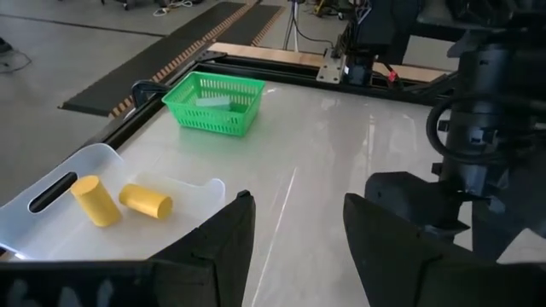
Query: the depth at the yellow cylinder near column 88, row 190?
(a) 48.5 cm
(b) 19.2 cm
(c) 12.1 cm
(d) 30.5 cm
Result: d
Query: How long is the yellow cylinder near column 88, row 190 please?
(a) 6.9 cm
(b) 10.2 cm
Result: a
